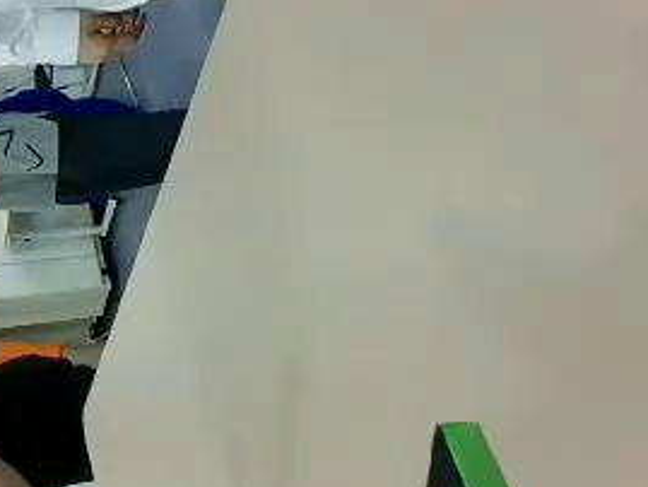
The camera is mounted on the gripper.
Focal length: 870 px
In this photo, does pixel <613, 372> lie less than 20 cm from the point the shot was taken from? No
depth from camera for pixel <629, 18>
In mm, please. Around 286 mm
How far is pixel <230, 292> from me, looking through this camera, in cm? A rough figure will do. Around 65 cm
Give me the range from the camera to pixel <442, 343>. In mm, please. Around 412 mm
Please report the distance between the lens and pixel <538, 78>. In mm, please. Around 333 mm
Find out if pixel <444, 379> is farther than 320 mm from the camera Yes
